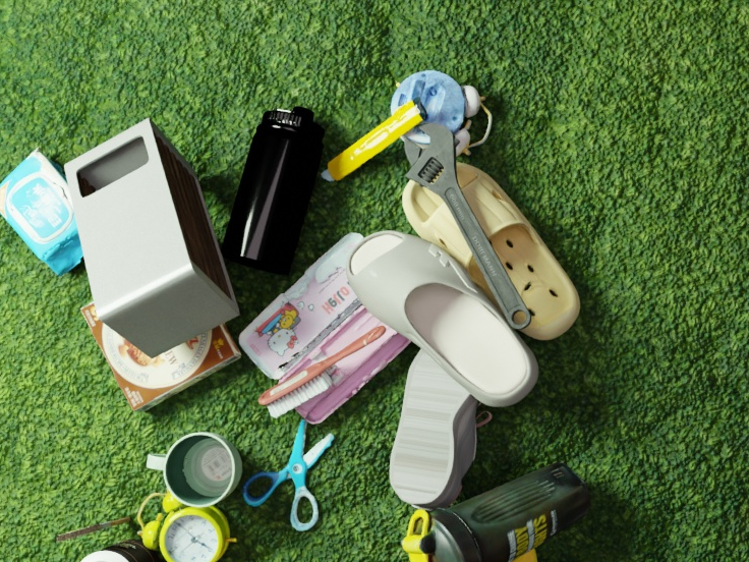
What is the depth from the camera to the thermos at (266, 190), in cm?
111.7
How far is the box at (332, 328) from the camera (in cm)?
112.9
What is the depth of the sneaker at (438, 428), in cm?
109.8
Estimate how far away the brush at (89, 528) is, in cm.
108.1
